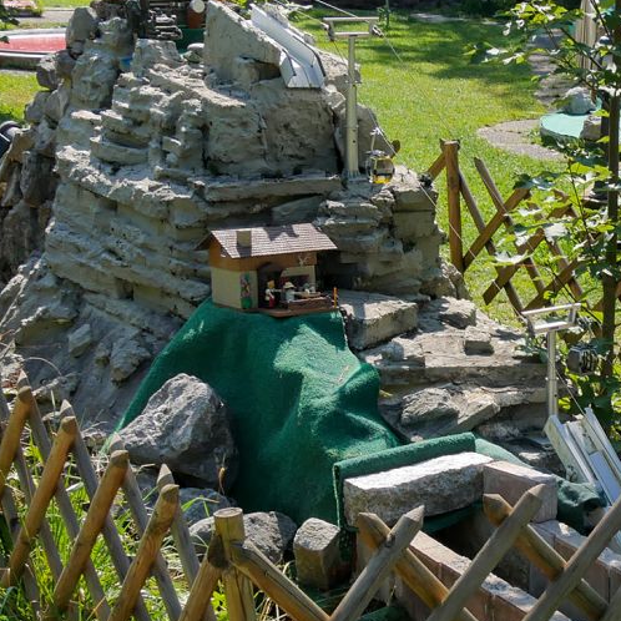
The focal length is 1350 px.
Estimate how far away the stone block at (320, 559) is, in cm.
555.9
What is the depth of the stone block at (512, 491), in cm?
544.9
